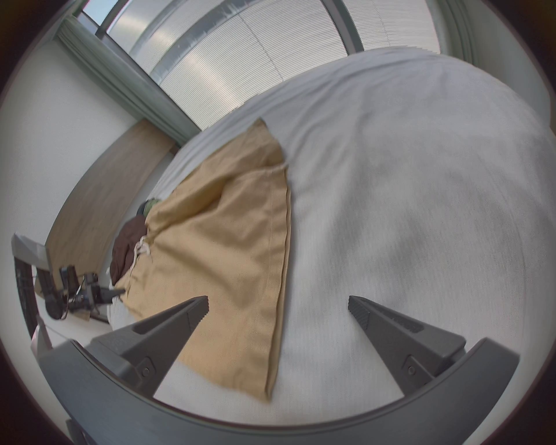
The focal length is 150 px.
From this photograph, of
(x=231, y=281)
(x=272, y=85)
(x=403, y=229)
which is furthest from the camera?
(x=272, y=85)

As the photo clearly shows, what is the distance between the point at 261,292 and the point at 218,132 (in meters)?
0.704

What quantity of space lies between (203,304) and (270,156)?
0.187m

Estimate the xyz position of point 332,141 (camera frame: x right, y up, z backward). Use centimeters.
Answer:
(7.3, 10.8, -17.8)

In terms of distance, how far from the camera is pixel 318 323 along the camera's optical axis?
9.4 cm

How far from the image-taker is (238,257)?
0.524 feet

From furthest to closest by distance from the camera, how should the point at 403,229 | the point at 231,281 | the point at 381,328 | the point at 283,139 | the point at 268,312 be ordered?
the point at 283,139 → the point at 231,281 → the point at 268,312 → the point at 403,229 → the point at 381,328

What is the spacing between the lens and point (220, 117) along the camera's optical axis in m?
1.059

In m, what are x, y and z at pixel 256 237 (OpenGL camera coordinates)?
(-0.022, -0.016, -0.158)

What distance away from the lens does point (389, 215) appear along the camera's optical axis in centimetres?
10.1

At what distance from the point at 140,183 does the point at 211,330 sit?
3.935 ft

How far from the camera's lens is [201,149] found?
573 mm

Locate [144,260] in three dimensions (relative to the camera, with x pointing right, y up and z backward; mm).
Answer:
(-338, -95, -299)

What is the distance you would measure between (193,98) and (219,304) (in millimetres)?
1451

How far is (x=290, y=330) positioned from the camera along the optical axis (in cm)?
10.1

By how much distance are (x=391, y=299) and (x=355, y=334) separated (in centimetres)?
3.3

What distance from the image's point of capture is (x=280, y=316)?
0.357 ft

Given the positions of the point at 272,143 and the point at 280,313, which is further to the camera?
the point at 272,143

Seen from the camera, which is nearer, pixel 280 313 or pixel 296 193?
pixel 280 313

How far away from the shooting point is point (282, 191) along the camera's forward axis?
168 mm

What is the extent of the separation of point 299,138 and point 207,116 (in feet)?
4.211

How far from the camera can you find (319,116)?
9.12 inches

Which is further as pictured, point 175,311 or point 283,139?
point 283,139
